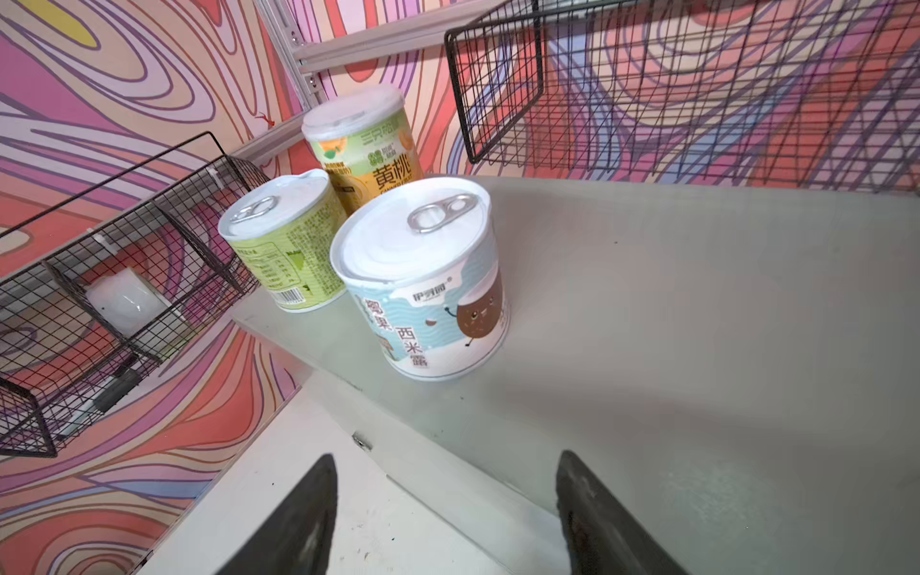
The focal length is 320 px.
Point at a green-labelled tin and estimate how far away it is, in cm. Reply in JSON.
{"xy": [279, 226], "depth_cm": 18.5}
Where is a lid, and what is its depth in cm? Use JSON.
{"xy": [352, 112], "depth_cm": 21.0}
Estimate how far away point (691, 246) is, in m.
0.174
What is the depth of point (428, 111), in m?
0.499
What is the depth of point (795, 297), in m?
0.139
